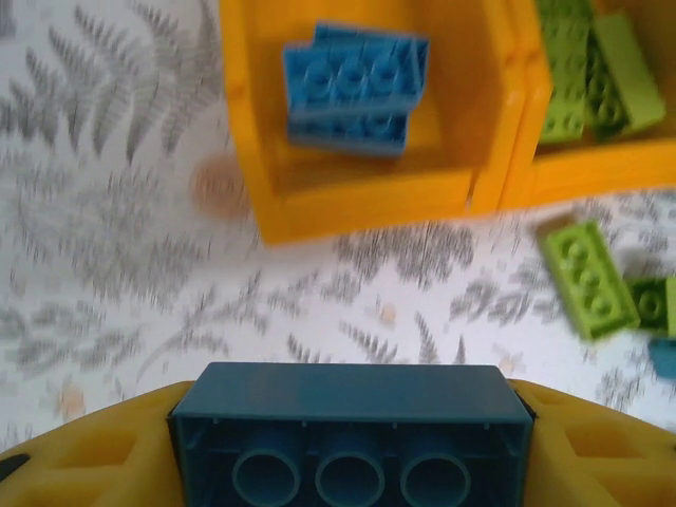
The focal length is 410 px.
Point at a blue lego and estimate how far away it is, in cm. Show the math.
Position in the image: (273, 435)
Endpoints: (176, 435), (529, 435)
Apparent span = 529 − 176 = 353 px
True span ≈ 6.2 cm
Distance = focal length × true span / apparent span = 410 × 6.2 / 353 = 7.2 cm
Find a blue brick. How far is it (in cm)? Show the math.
Position in the image: (336, 78)
Endpoints: (287, 83), (419, 75)
Apparent span = √((419 − 287)² + (83 − 75)²) = 132 px
True span ≈ 6.3 cm
Distance = focal length × true span / apparent span = 410 × 6.3 / 132 = 19.6 cm
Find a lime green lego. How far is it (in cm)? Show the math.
Position in the image: (589, 284)
Endpoints: (567, 227), (611, 332)
Apparent span = √((611 − 567)² + (332 − 227)²) = 114 px
True span ≈ 6.3 cm
Distance = focal length × true span / apparent span = 410 × 6.3 / 114 = 22.7 cm
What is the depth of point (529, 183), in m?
0.200
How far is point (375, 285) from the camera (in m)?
0.232
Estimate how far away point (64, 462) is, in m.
0.064
